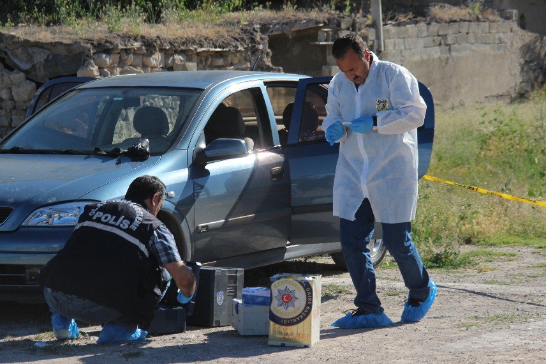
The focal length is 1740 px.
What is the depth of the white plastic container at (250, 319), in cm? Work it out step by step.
Opposite edges: (232, 318), (269, 318)
Real size: about 22.2 cm
Apparent size = 269 - 232 = 37 px
Depth = focal length * real size / apparent size = 1740 * 22.2 / 37 = 1044.0 cm
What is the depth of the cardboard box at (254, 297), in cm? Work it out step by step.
Opposite edges: (242, 296), (270, 297)
Real size: about 17.2 cm
Apparent size = sqrt((270 - 242)^2 + (297 - 296)^2) = 28 px
Depth = focal length * real size / apparent size = 1740 * 17.2 / 28 = 1068.9 cm
